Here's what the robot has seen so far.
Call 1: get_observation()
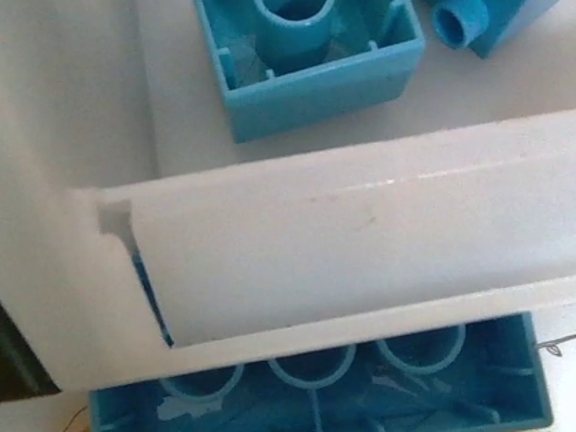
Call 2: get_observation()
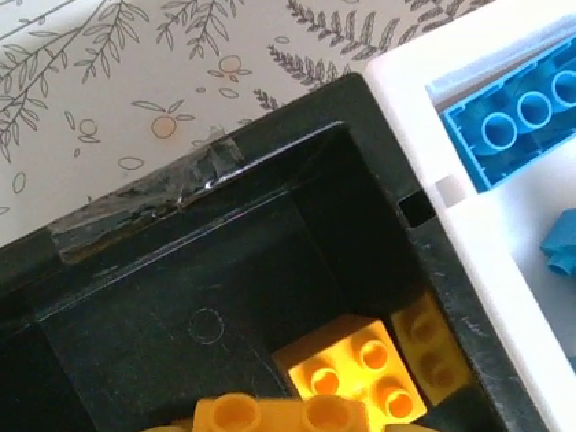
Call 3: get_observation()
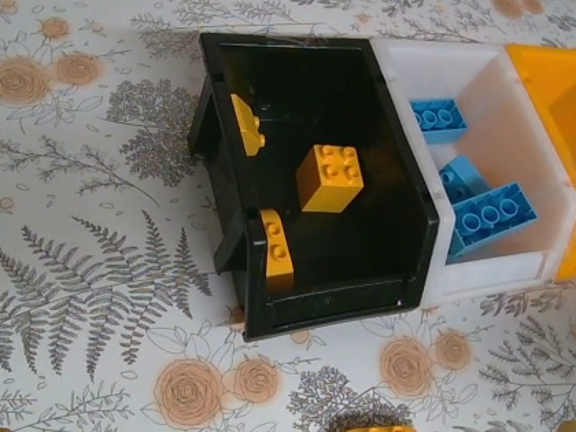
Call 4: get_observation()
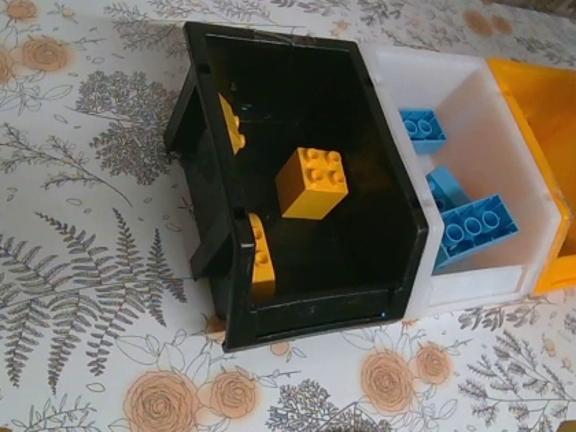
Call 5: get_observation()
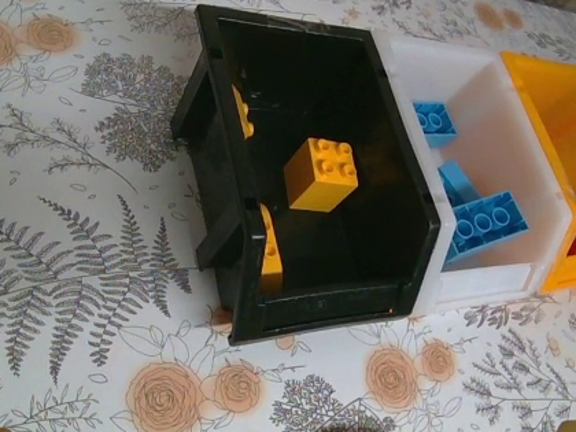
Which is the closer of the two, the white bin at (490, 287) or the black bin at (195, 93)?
The black bin
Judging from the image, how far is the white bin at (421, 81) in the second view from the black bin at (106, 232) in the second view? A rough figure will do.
8 centimeters
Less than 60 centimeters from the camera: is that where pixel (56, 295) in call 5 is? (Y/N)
Y
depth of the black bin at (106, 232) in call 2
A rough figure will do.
11 centimeters
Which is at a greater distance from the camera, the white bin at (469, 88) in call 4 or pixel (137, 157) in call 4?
The white bin at (469, 88) in call 4
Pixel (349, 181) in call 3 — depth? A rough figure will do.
36 centimeters
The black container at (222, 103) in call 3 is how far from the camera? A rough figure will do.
31 centimeters
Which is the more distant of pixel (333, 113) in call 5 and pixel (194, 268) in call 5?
Pixel (333, 113) in call 5
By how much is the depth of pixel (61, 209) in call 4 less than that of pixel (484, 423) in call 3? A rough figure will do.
5 centimeters
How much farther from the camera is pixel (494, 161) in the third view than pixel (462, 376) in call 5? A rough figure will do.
6 centimeters
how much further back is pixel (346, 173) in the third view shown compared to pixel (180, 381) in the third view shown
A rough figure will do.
6 centimeters
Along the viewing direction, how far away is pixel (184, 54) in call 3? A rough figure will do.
42 centimeters
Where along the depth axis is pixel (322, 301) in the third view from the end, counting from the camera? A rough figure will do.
32 centimeters
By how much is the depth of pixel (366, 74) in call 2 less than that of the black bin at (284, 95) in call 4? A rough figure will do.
25 centimeters
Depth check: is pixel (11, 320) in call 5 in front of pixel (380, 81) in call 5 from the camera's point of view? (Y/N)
Y
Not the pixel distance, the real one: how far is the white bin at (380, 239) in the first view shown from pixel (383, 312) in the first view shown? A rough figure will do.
1 centimeter
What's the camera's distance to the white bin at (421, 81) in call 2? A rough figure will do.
13 centimeters
